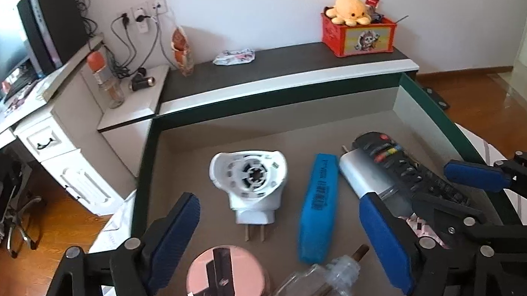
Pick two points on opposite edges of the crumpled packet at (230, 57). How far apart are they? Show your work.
Real size: about 19.9 cm
Edge pixels: (213, 60), (255, 55)
Size in the image = sqrt((255 - 213)^2 + (60 - 55)^2) = 42 px
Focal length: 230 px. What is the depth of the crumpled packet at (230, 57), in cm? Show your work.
Depth = focal length * real size / size in the image = 230 * 19.9 / 42 = 109.0 cm
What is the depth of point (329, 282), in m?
0.128
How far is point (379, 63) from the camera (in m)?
0.972
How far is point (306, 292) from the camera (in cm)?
12.6
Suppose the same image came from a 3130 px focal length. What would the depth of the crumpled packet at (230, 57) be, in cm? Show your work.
Depth = focal length * real size / size in the image = 3130 * 19.9 / 42 = 1483.0 cm
